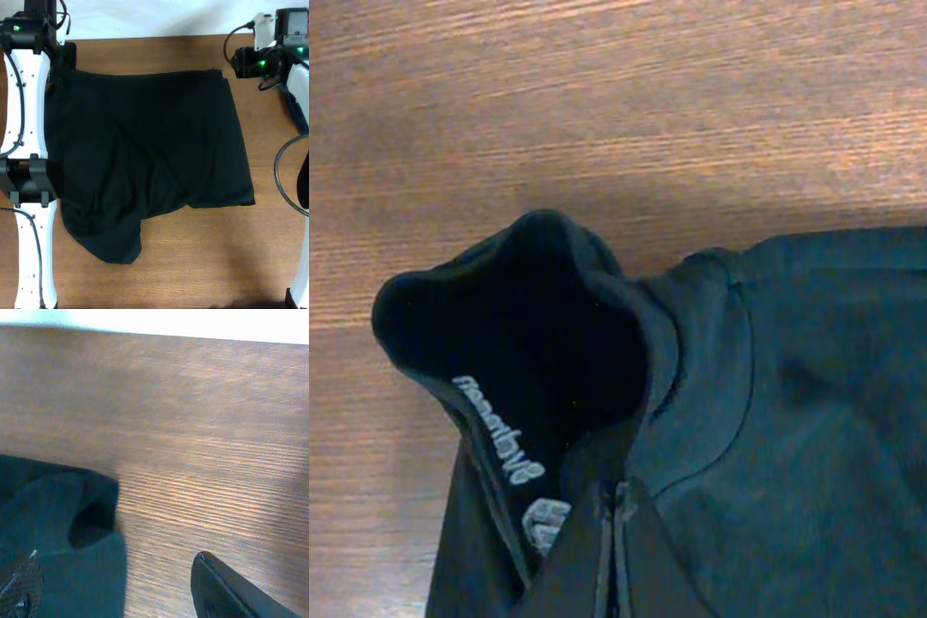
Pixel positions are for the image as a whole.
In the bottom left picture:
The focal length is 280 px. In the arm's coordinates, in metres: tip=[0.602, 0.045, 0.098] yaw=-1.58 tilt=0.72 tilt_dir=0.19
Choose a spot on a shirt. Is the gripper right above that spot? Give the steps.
Shirt: at (67, 510)
Going straight down, the gripper lands at: (142, 553)
Error right in the picture ~ -0.049 m
Error up in the picture ~ 0.028 m
Picture right, in the arm's axes = (cos(yaw), sin(yaw)) = (cos(-1.58), sin(-1.58)) = (-0.009, -1.000)
Picture up, in the arm's axes = (-sin(yaw), cos(yaw)) = (1.000, -0.009)
Move = error right * picture right + error up * picture up = -0.049 * (-0.009, -1.000) + 0.028 * (1.000, -0.009) = (0.028, 0.049) m
New position = tip + move = (0.602, 0.045) + (0.028, 0.049) = (0.630, 0.094) m
Distance to move = sqrt(0.028**2 + 0.049**2) = 0.056 m
Lined up (within 0.02 m)? 0.056 >= 0.02, so no
